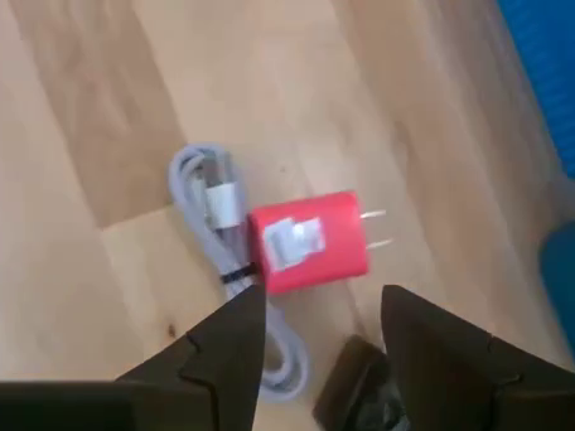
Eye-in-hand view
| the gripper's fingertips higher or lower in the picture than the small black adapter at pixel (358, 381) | higher |
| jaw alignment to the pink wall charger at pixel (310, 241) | left 0.2 centimeters / up 0.0 centimeters |
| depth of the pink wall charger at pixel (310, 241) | 14.7 centimeters |
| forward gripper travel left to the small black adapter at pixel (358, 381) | 3.7 centimeters |
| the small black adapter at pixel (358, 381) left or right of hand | right |
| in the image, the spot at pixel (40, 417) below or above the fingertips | below |
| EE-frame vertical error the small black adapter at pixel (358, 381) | down 5.9 centimeters |
